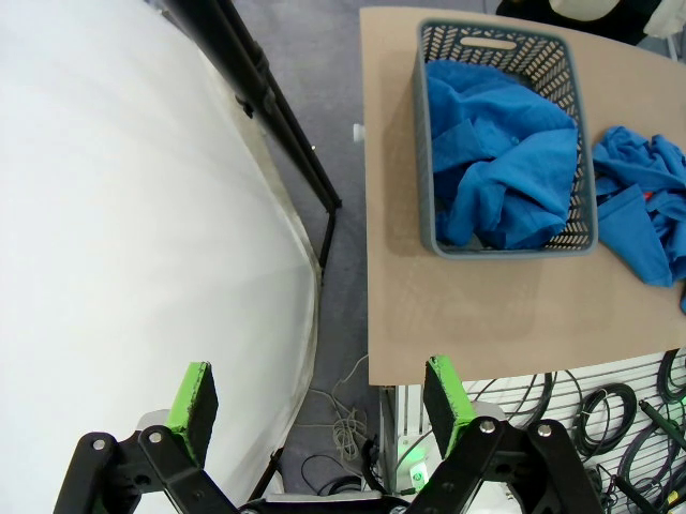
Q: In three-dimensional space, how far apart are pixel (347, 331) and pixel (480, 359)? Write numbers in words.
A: thirty-six inches
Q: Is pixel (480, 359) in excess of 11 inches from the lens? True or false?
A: true
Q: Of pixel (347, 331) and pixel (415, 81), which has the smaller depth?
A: pixel (415, 81)
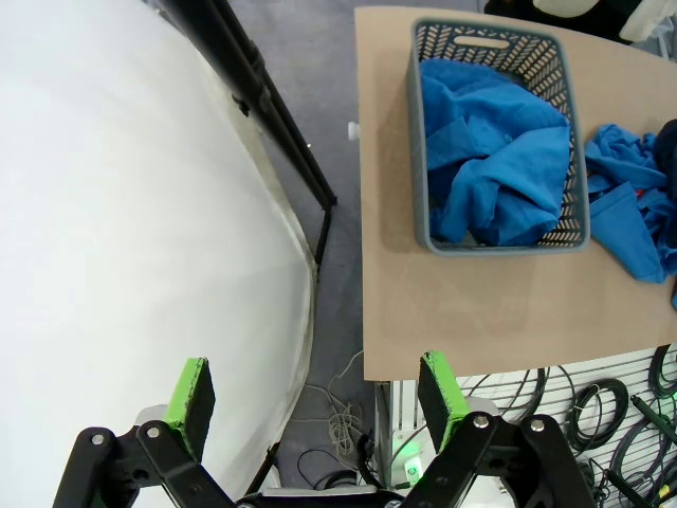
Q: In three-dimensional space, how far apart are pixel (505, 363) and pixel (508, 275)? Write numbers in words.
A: five inches
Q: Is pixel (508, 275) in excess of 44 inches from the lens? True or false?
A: false
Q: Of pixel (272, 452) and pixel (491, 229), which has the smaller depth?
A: pixel (491, 229)
